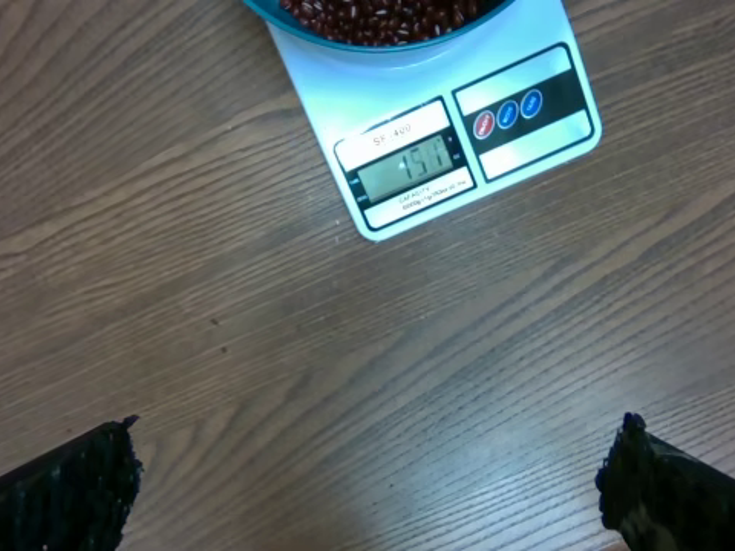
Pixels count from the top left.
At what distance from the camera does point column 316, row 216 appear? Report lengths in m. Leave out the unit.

0.312

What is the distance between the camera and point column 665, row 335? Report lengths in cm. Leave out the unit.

30.8

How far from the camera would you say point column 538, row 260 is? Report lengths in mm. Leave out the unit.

307

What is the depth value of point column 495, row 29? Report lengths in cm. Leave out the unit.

27.0

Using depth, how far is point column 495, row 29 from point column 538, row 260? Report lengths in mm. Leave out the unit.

136

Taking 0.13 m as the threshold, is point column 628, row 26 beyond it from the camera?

Yes

